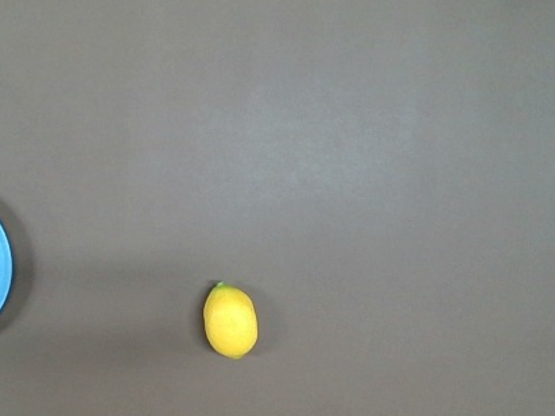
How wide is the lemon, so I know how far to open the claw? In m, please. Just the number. 0.058
